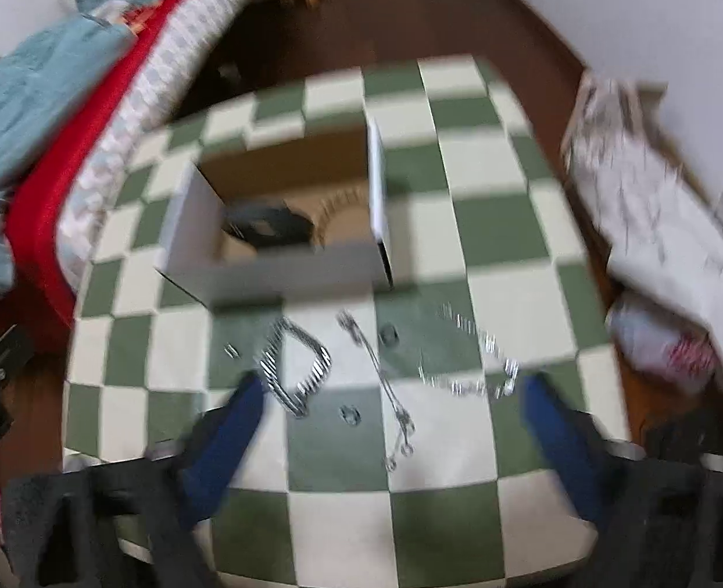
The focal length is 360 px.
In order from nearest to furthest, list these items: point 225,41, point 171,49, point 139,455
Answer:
point 139,455 → point 171,49 → point 225,41

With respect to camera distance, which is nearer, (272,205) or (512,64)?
(272,205)

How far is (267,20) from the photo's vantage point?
1576mm

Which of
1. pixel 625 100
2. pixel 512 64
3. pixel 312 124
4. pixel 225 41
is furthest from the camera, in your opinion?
pixel 225 41

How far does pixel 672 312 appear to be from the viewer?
17.10 inches

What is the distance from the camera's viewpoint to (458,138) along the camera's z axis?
0.339 meters

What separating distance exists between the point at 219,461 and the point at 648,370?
2.406 ft

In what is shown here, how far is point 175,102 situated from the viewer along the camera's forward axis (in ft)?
2.054

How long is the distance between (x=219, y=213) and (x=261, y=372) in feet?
0.575

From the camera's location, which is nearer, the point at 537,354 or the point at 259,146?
the point at 537,354

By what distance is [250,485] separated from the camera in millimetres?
245

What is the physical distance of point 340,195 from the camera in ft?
1.099

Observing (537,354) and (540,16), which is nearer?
(537,354)

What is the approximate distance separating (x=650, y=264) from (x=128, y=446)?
30.04 inches

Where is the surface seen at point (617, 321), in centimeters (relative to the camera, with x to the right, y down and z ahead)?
(51.0, 6.3, 58.5)

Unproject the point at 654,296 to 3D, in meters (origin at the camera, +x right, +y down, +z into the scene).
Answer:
(0.479, 0.011, 0.445)

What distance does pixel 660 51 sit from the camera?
0.490 meters

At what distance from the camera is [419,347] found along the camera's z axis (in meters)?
0.264

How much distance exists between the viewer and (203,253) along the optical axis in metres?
0.317

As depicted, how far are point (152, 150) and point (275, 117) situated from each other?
8.57 inches

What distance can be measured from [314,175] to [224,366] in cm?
19.4

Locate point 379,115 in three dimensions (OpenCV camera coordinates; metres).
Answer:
(0.018, -0.204, 0.376)

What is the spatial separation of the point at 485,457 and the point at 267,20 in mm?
2261
